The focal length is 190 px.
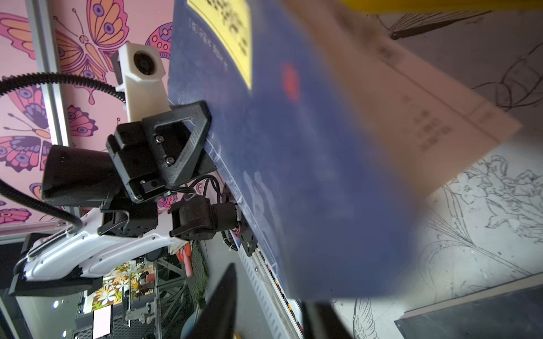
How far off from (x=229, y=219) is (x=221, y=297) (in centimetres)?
39.2

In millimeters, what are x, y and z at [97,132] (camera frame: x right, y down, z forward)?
(-468, -84, 530)

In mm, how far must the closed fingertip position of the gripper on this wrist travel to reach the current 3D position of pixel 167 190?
146

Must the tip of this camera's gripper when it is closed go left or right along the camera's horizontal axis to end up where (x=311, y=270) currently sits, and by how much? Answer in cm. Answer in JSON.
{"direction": "right", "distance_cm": 1.7}

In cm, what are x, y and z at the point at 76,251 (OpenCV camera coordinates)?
(-29.5, 12.6, 29.7)

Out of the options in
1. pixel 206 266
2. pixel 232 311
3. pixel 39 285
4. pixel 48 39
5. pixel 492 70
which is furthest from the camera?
pixel 206 266

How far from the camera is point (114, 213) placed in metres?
0.267

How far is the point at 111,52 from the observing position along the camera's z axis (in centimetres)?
46.7

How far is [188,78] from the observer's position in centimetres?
15.4

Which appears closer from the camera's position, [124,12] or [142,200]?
[142,200]

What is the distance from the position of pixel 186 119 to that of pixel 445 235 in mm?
237

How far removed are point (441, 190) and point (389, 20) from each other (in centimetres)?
16.7

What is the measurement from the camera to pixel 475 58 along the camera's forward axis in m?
0.148

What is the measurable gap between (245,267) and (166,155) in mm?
374

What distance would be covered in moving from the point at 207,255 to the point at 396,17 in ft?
2.520

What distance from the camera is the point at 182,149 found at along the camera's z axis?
0.596 feet

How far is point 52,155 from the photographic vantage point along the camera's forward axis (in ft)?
0.638

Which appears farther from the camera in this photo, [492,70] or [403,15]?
[403,15]

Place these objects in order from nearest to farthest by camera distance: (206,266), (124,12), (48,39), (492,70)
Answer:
1. (492,70)
2. (48,39)
3. (124,12)
4. (206,266)

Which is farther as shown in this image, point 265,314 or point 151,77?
point 265,314

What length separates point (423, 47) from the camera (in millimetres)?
175

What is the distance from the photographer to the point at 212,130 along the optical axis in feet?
0.490

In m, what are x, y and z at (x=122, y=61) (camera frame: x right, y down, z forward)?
(-0.139, -0.093, 0.185)

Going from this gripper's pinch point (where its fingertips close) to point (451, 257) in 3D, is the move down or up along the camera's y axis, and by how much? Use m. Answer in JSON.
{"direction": "down", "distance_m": 0.022}

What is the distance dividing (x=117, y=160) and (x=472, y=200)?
29.9 centimetres

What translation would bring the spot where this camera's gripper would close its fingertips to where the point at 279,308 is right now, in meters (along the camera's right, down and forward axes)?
(0.025, 0.194, 0.252)

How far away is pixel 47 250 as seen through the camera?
29.6cm
